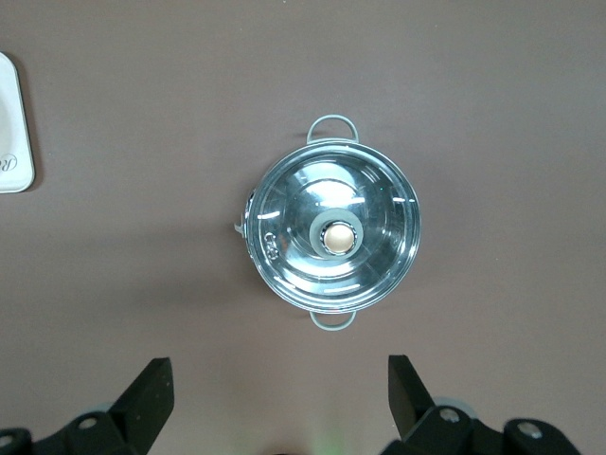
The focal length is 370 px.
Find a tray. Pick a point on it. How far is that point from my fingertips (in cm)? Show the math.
Where the fingertips would meet: at (281, 362), depth: about 16.4 cm
Tray: at (14, 122), depth: about 58.6 cm
Ahead = object depth - fingertip depth = 58.6 - 16.4 = 42.2 cm
Right of the fingertips: about -45.9 cm
Down from the fingertips: about -23.1 cm
Straight-line distance = sqrt(ahead^2 + right^2 + down^2) = sqrt(42.2^2 + (-45.9)^2 + (-23.1)^2) = 66.5 cm
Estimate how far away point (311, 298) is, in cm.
53.6
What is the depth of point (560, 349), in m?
0.69
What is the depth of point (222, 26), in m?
0.58
